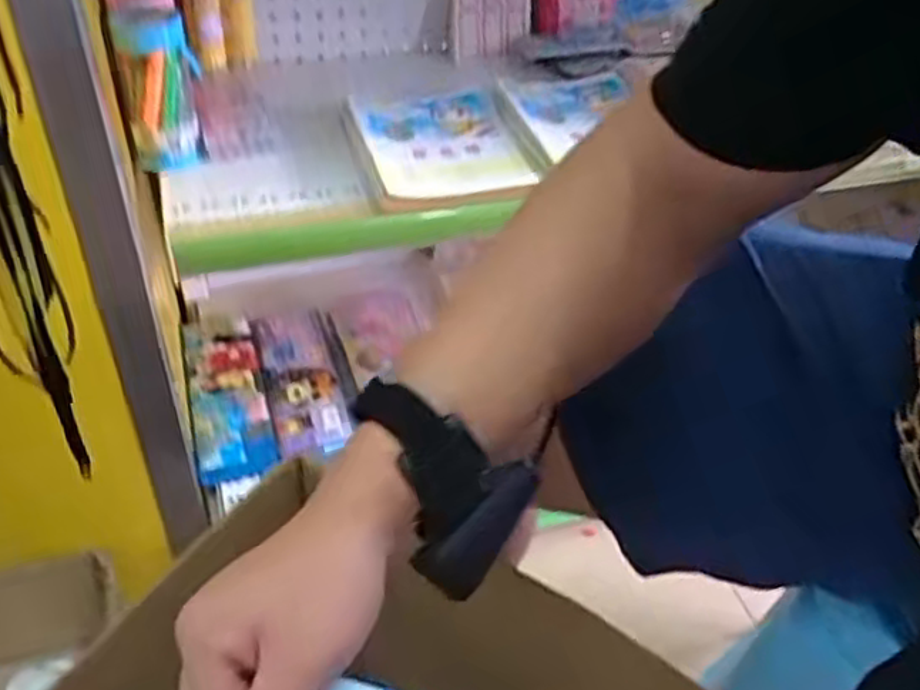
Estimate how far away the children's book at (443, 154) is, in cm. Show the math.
Edge pixels: (350, 104), (537, 182)
True size ≈ 19.0 cm
Size in the image = √((537 - 350)² + (182 - 104)²) = 203 px
Focal length ≈ 870 px
Distance from the camera = focal length · true size / size in the image = 870 · 19.0 / 203 = 81.4 cm
